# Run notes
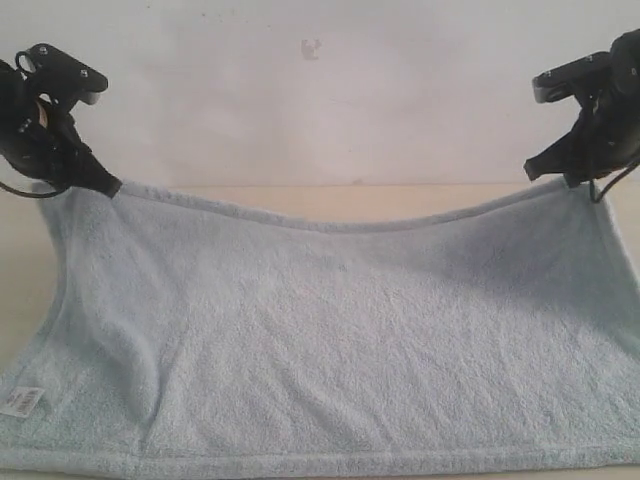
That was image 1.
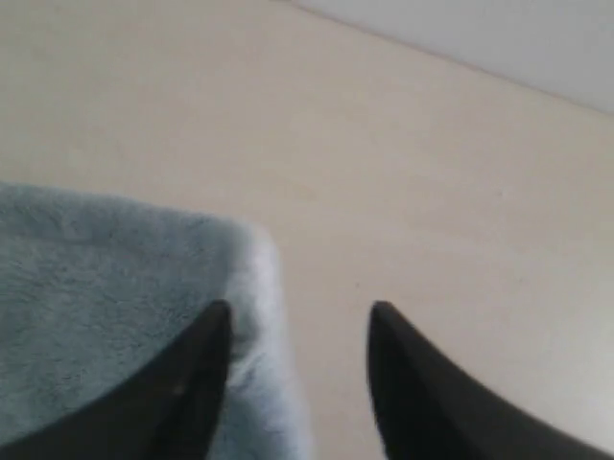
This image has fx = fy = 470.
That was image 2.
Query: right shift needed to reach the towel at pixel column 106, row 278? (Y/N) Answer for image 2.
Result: N
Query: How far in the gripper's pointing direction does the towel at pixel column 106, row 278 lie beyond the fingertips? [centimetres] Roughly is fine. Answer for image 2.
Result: 8cm
